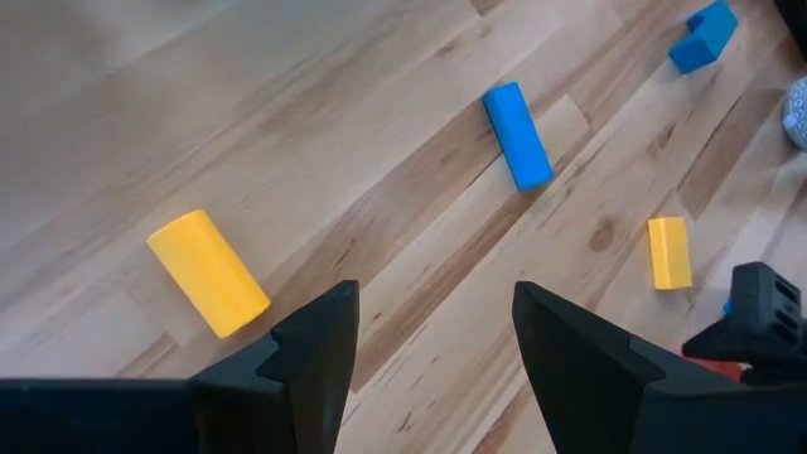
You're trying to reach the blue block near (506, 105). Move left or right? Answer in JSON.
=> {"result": "right"}
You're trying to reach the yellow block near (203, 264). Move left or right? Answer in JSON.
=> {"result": "left"}
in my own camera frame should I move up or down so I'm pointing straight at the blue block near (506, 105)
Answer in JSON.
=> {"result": "up"}
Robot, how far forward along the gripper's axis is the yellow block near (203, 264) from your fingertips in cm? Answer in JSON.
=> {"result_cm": 8.4}
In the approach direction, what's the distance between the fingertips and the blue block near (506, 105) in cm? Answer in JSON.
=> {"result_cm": 20.8}
